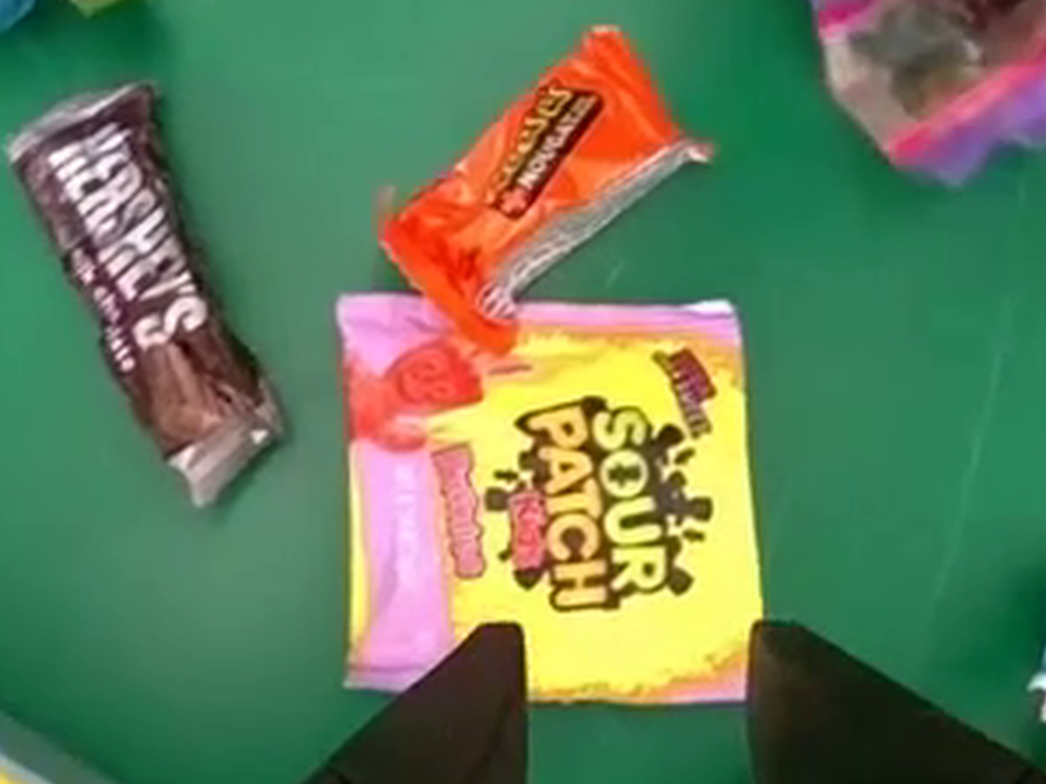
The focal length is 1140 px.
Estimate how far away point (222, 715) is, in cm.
21.5
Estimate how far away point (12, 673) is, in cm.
21.3
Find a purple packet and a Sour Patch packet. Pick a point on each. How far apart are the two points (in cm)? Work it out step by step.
Purple packet: at (977, 64), depth: about 23.2 cm
Sour Patch packet: at (547, 460), depth: about 21.1 cm
Gap across the image: about 12.1 cm
Depth gap = 23.2 - 21.1 = 2.1 cm
Straight-line distance = sqrt(gap across the image^2 + depth gap^2) = sqrt(12.1^2 + 2.1^2) = 12.3 cm
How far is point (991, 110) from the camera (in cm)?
23.2
